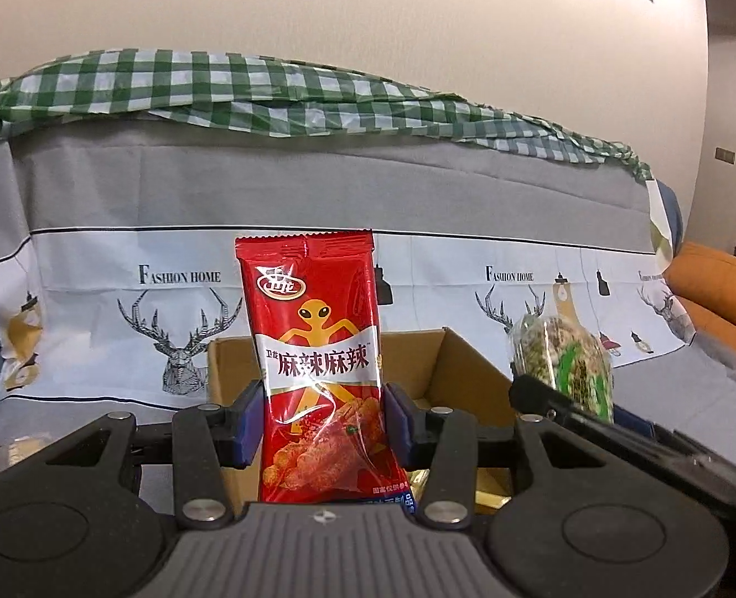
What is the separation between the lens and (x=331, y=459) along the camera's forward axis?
5.39 inches

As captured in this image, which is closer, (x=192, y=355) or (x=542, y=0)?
(x=192, y=355)

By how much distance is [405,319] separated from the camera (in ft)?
2.29

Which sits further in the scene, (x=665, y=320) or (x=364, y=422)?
(x=665, y=320)

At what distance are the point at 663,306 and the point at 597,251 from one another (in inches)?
12.54

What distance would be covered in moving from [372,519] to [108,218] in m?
0.60

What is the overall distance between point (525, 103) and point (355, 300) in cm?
96.0

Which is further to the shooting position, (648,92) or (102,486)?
(648,92)

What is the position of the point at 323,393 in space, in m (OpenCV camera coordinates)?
(-0.016, 0.034, 0.145)

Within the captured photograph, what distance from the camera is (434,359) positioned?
0.50m

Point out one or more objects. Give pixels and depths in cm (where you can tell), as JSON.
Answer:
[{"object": "red snack packet", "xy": [320, 364], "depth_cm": 15.2}, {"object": "open cardboard box", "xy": [461, 364], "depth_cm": 46.5}, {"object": "grey deer-print cover", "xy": [174, 330], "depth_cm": 55.9}, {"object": "orange cushion", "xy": [727, 297]}, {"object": "gold-wrapped snack", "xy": [489, 500]}, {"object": "green checked cloth", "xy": [229, 98], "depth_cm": 53.4}]

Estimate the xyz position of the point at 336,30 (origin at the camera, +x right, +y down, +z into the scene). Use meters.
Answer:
(-0.049, -0.530, 0.688)

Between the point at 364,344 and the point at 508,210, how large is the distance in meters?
0.74

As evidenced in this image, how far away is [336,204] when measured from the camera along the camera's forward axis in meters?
0.65

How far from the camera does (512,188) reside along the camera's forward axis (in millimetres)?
804

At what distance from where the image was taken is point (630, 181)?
3.298 feet

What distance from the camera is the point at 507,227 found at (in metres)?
0.80

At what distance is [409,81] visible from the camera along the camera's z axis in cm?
77.3
